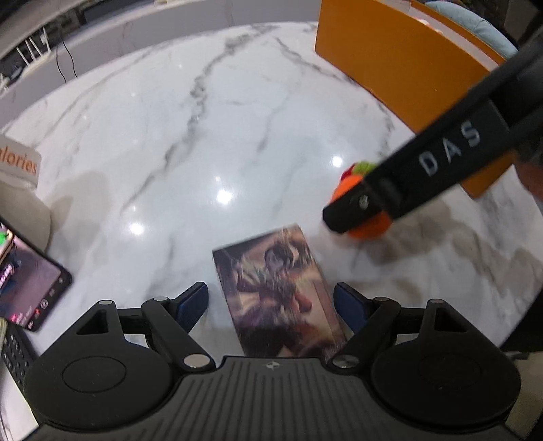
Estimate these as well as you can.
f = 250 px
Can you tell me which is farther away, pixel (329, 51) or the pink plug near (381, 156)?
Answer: Can't see any pink plug
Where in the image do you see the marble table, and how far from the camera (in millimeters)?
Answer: (238, 136), 217 millimeters
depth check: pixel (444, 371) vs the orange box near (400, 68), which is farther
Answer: orange box near (400, 68)
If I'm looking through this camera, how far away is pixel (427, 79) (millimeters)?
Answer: 181
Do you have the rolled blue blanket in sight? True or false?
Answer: False
